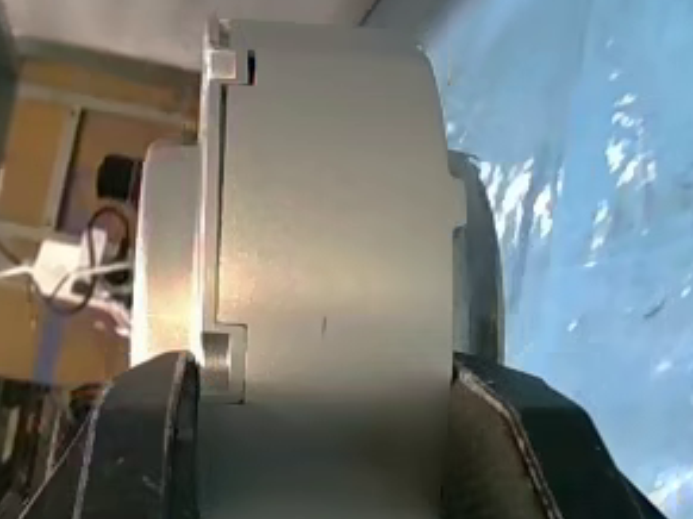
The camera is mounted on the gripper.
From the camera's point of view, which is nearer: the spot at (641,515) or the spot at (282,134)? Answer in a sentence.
Checking the spot at (641,515) against the spot at (282,134), the one with less depth is the spot at (641,515).
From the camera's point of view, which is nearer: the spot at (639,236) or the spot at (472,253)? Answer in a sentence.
Checking the spot at (639,236) against the spot at (472,253), the one with less depth is the spot at (472,253).
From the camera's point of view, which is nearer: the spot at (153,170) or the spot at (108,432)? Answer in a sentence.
Checking the spot at (153,170) against the spot at (108,432), the one with less depth is the spot at (108,432).
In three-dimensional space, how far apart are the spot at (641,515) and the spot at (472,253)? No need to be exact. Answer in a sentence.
The estimated distance from the spot at (472,253) to the spot at (641,515) is 4 centimeters.
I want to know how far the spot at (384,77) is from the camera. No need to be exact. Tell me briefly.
The depth of the spot at (384,77) is 10 centimeters.
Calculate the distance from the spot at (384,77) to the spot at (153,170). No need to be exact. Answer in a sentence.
The actual distance between the spot at (384,77) and the spot at (153,170) is close to 3 centimeters.
